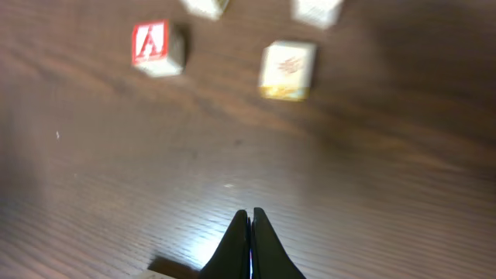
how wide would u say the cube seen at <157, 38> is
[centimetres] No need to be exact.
4cm
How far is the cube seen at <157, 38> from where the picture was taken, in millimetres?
197mm
